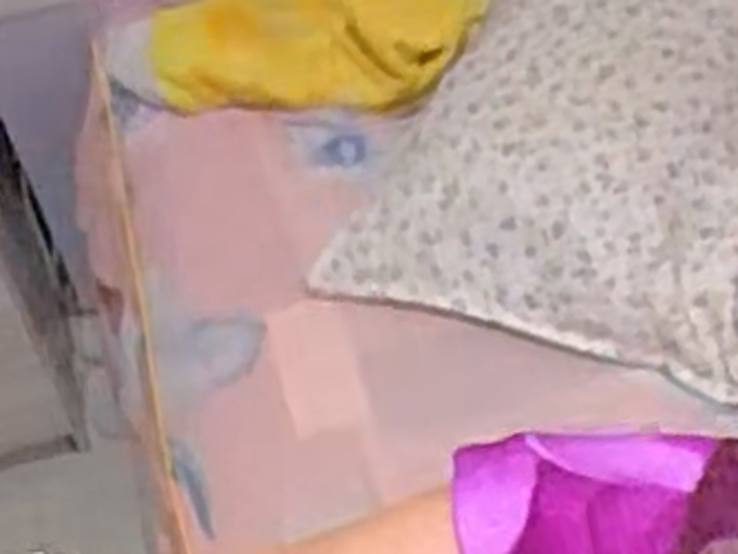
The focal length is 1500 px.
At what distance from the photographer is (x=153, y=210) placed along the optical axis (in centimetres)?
130.5

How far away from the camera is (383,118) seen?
1.28m

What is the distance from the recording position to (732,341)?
1.11m

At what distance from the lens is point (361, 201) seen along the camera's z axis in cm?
123.3

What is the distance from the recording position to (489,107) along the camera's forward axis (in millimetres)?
1186

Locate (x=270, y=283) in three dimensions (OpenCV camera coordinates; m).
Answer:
(-0.083, 0.006, 1.274)

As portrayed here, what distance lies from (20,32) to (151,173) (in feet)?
1.02

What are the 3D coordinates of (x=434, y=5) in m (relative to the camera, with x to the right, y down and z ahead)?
(0.056, -0.234, 1.289)

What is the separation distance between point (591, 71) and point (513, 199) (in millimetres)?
118

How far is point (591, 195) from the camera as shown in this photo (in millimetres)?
1125

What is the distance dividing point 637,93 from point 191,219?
0.40 meters

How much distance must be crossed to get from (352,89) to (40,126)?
0.42 m

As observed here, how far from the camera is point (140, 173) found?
131.3 cm

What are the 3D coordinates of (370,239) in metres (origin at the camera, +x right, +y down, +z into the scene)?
(0.001, -0.030, 1.184)

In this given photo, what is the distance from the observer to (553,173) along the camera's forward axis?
112.9cm

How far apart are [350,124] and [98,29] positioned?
0.30 meters

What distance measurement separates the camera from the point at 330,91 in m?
1.35
